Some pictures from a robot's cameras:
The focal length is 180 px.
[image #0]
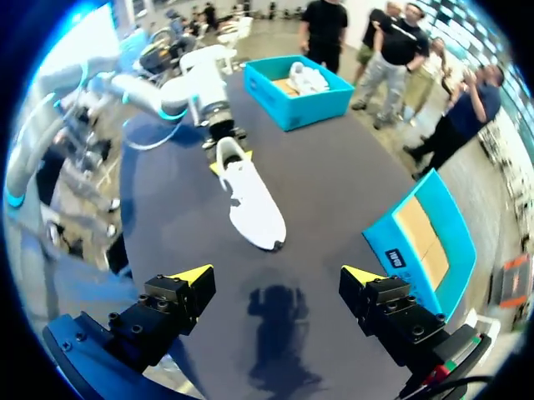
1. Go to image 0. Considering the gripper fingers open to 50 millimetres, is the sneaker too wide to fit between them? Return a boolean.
true
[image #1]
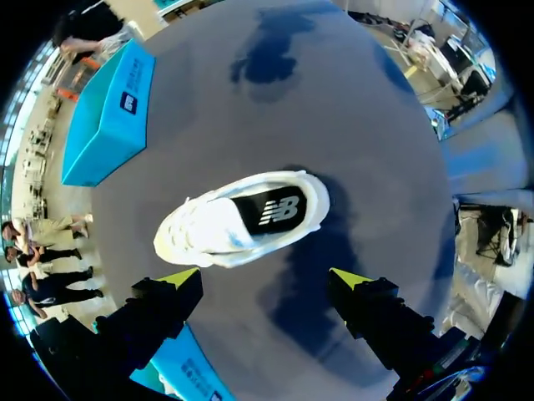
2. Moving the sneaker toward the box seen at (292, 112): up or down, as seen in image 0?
up
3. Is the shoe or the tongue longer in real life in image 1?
the shoe
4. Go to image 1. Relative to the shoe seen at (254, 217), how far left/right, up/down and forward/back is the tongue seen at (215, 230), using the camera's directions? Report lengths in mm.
40 millimetres left, 11 millimetres down, 55 millimetres back
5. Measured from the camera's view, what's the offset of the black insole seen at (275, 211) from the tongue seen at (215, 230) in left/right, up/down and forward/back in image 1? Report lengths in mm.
69 millimetres right, 20 millimetres up, 50 millimetres forward
